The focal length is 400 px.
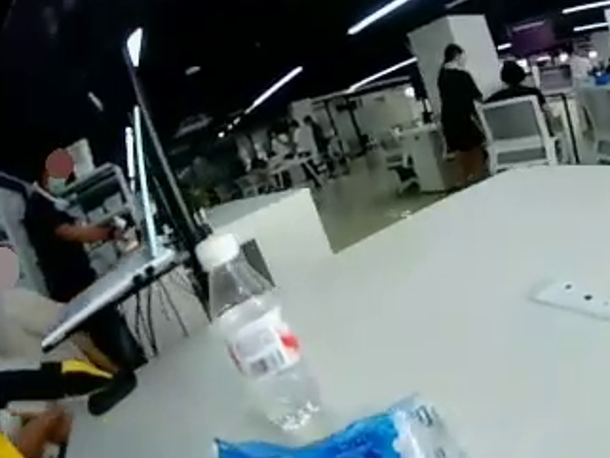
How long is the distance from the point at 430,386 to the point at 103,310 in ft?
1.66

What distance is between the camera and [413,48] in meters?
5.63

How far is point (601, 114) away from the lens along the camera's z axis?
1970mm

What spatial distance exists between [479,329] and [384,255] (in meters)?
0.32

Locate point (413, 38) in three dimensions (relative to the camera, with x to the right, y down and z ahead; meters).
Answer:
(1.511, -3.048, 5.585)

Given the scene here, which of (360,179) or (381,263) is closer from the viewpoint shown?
(381,263)

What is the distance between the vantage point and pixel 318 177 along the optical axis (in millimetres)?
5736

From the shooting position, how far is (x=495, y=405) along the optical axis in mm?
250

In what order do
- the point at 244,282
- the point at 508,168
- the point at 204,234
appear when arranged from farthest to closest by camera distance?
the point at 508,168 → the point at 204,234 → the point at 244,282

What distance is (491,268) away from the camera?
468 millimetres

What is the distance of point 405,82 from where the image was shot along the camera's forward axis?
5.81m

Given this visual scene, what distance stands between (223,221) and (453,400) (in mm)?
2155

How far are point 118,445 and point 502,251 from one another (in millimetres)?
574

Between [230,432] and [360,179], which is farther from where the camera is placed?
[360,179]

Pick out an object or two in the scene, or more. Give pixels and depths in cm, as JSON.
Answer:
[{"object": "bottle", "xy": [253, 343], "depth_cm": 29.7}]

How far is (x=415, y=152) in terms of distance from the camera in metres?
4.40

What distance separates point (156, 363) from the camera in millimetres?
610

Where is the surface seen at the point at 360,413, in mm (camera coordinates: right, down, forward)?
(44, 155, 308)
